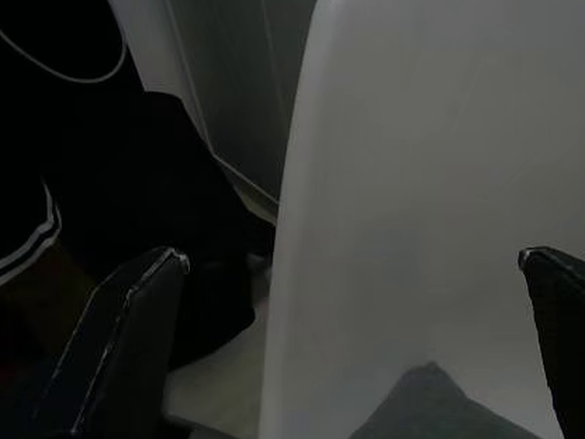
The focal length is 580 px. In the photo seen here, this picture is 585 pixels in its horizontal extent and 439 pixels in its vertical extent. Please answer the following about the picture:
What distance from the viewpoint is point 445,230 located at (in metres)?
0.441

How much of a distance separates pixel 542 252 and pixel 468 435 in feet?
1.209

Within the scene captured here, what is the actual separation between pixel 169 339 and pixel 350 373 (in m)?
0.390

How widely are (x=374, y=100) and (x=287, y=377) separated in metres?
0.215

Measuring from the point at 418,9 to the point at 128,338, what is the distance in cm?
35.3

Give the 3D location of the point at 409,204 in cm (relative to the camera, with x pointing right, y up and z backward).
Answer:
(8.8, 1.1, -42.9)

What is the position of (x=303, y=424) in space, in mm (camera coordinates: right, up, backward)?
(9, -158, -452)

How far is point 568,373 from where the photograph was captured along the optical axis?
0.304 feet

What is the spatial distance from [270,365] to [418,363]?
0.135 metres

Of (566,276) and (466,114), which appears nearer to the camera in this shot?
(566,276)

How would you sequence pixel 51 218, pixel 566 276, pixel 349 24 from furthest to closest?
pixel 51 218, pixel 349 24, pixel 566 276

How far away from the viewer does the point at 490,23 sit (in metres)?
0.381

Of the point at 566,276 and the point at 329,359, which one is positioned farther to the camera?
the point at 329,359

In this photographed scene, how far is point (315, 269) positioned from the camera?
42.5 centimetres

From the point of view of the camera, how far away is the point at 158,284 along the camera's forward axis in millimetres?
96

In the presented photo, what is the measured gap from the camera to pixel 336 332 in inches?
17.95

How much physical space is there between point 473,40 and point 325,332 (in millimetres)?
239

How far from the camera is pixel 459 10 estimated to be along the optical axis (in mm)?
379

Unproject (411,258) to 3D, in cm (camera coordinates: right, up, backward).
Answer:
(9.3, -3.0, -44.9)

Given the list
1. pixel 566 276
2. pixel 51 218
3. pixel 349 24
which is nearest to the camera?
pixel 566 276

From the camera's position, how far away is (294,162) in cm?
39.4

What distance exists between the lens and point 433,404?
18.23 inches

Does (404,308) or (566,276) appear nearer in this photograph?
(566,276)
